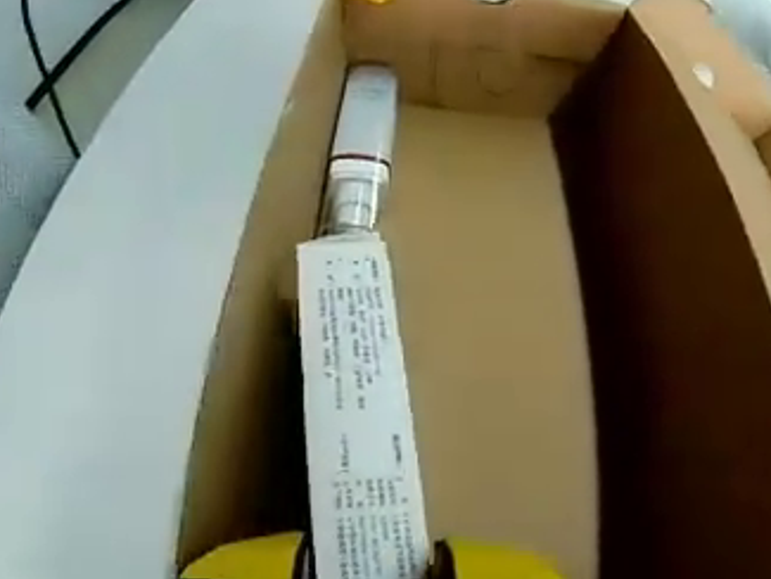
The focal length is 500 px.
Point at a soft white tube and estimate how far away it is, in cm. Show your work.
Position in the image: (366, 117)
Edge pixels: (333, 147), (392, 154)
Size in the image = √((392 − 333)² + (154 − 147)²) = 59 px
True size ≈ 2.7 cm
Distance from the camera = focal length × true size ÷ size in the image = 500 × 2.7 ÷ 59 = 22.9 cm
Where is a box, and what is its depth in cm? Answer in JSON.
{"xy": [663, 404], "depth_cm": 16.6}
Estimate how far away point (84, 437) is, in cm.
17.7
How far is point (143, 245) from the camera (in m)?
0.227
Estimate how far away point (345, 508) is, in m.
0.108
